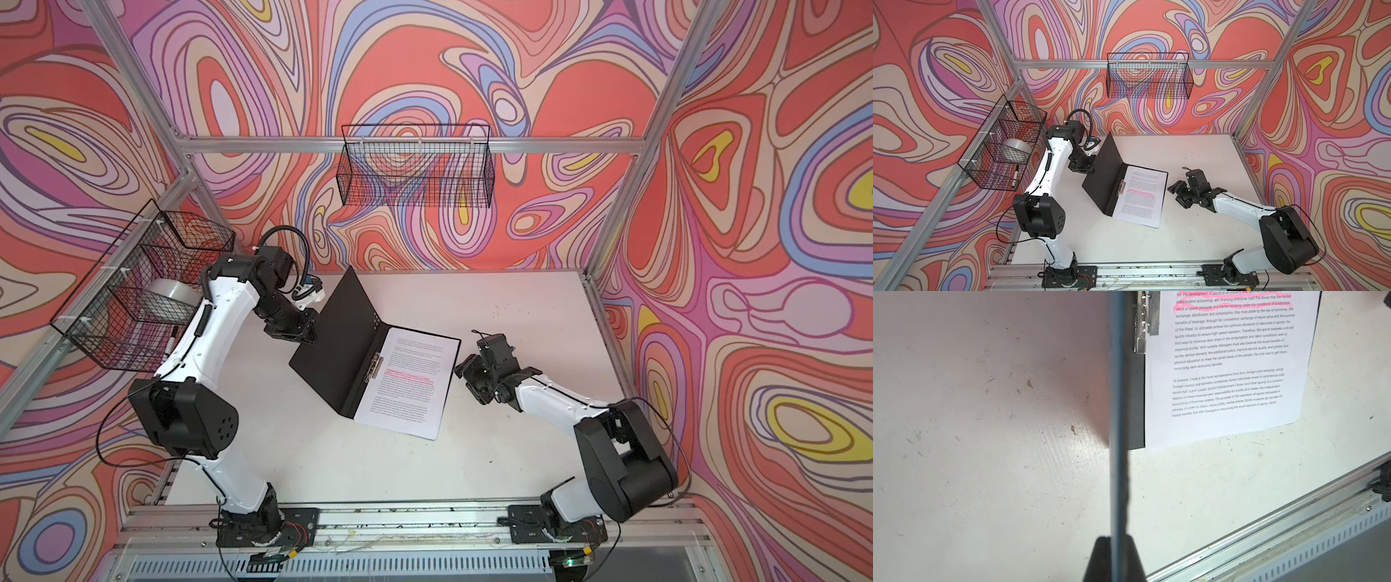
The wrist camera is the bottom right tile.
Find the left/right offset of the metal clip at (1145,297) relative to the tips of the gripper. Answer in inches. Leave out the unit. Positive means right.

1.6

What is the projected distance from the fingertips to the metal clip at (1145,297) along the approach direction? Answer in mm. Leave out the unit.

225

